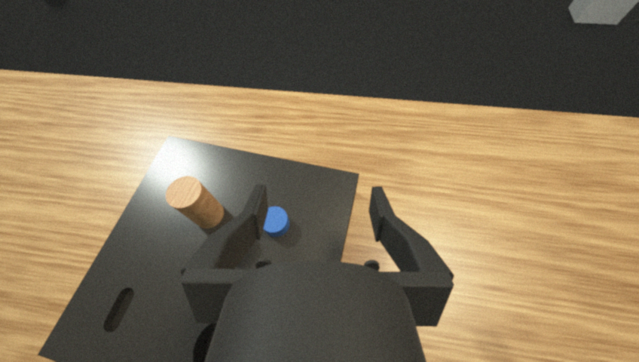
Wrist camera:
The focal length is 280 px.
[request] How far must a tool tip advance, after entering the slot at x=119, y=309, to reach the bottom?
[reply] ~0.8 centimeters
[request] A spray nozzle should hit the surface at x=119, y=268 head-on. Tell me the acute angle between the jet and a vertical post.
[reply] ~0 degrees
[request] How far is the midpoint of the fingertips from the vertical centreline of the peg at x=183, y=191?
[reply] ~8.6 centimeters
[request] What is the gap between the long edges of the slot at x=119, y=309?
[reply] ~1.1 centimeters
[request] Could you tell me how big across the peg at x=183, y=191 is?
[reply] ~2.2 centimeters
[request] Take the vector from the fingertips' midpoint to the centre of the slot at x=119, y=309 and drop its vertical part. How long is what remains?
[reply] ~14.3 centimeters
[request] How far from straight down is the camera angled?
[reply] ~27 degrees
